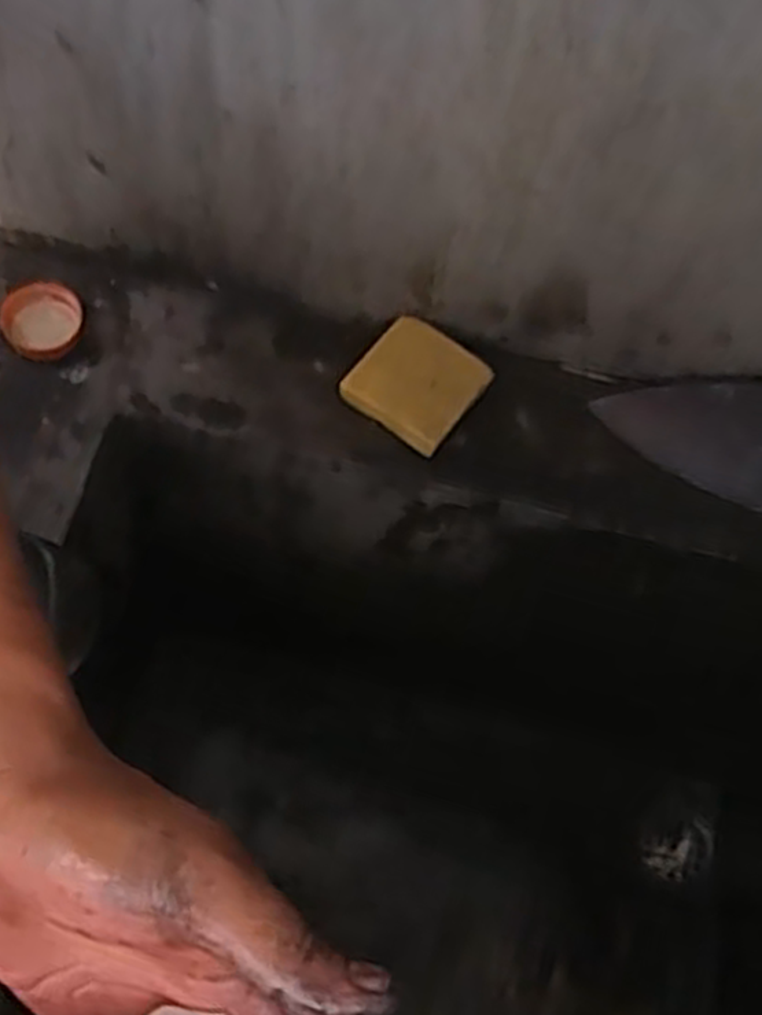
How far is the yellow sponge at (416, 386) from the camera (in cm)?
69.7
